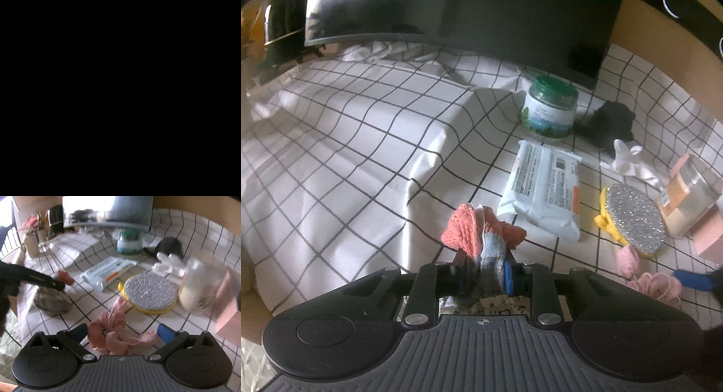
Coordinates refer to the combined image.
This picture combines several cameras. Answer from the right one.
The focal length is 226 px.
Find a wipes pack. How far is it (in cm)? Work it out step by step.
Pixel: (542, 189)
Edges: (509, 176), (579, 199)
Apparent size = sqrt((579 - 509)^2 + (199 - 176)^2) = 74 px
Actual size ≈ 8.0 cm
Distance from the camera = focal length * actual size / apparent size = 226 * 8.0 / 74 = 24.4 cm
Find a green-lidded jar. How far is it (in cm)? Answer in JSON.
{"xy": [551, 105], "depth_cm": 26.8}
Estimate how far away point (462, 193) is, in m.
0.23
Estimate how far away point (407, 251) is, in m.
0.17
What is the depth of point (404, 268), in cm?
16.1
